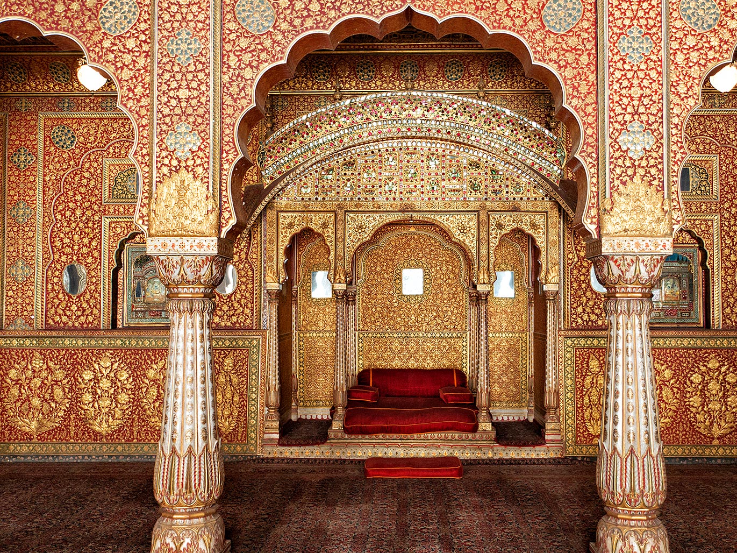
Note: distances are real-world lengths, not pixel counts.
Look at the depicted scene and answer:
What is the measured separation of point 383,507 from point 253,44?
3.83 meters

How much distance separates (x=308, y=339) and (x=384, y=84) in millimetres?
3720

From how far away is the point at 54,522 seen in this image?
17.5 ft

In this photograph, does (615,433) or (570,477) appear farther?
(570,477)

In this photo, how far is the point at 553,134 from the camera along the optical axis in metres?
7.19

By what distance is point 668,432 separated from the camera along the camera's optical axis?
6872mm

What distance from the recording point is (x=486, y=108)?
7270 mm

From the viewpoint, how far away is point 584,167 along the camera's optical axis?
13.2ft

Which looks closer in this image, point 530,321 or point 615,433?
point 615,433

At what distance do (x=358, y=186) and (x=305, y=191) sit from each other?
663 millimetres

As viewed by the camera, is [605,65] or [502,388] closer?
[605,65]

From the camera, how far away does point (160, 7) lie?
4.19 m

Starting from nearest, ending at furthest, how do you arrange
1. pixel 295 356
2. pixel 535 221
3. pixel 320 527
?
1. pixel 320 527
2. pixel 535 221
3. pixel 295 356

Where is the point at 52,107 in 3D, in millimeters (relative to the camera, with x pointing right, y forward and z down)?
(-3530, 7445, -1891)

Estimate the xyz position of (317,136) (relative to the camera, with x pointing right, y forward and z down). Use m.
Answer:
(-0.57, 7.39, -1.59)

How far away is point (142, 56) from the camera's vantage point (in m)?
4.20

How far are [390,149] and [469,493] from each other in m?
4.08

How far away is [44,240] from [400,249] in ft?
14.4

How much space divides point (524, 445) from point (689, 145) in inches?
150

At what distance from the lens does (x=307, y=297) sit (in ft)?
30.1

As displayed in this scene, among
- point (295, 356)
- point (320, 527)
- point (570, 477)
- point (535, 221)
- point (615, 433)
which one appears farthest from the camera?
point (295, 356)

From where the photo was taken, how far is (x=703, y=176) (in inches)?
272

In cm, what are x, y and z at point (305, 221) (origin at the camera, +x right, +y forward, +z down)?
(-76, 794, -67)
